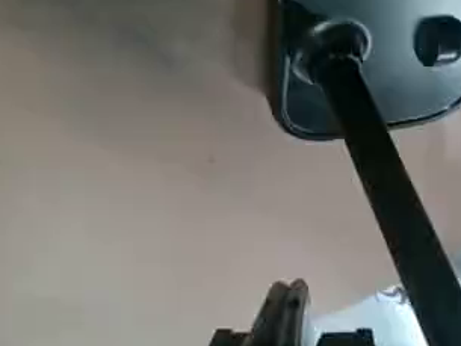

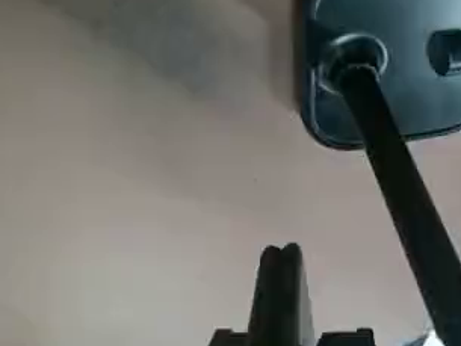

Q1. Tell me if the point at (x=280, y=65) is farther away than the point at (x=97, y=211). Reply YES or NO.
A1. NO

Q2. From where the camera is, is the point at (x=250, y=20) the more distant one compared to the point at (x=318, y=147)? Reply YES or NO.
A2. NO

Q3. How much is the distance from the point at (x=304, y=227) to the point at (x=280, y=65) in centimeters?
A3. About 15.9 centimeters.

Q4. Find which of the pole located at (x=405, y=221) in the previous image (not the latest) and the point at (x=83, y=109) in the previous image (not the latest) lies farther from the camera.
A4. That would be the point at (x=83, y=109) in the previous image (not the latest).

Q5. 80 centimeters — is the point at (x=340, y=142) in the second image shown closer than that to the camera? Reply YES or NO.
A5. YES

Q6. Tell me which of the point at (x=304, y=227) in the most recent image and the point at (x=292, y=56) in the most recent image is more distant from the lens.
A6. The point at (x=304, y=227) in the most recent image, it's more distant.

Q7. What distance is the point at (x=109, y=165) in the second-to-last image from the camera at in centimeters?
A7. About 34.0 centimeters.

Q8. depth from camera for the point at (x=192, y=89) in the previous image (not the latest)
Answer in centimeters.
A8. About 30.1 centimeters from the camera.

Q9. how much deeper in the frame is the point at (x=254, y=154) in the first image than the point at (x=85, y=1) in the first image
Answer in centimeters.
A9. The point at (x=254, y=154) in the first image is 12.0 centimeters farther back.

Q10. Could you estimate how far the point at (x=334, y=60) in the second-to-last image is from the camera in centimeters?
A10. 26.0 centimeters, roughly.

